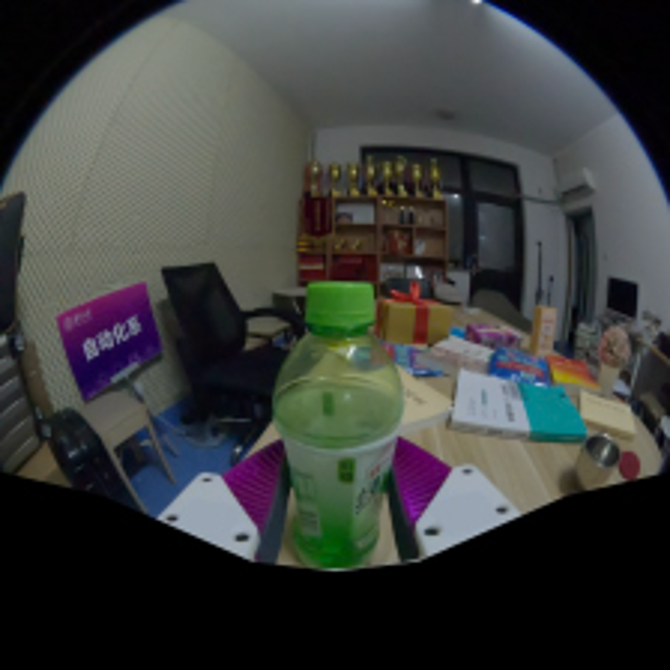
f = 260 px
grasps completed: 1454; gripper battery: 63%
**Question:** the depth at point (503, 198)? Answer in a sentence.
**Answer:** The camera is separated from point (503, 198) by 266.1 cm.

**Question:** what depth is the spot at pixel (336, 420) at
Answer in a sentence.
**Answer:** From where the picture was taken, the spot at pixel (336, 420) is about 8.7 cm away.

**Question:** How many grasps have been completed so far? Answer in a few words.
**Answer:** 1454 grasps

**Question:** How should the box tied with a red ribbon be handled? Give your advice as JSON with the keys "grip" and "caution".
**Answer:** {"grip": "hold it by the sides of the box", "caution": "avoid pulling or crushing the ribbon and bow"}

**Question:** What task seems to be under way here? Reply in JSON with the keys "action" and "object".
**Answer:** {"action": "grasping", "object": "plastic bottle with a green cap"}

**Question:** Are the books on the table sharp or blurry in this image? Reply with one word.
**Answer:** Blurry

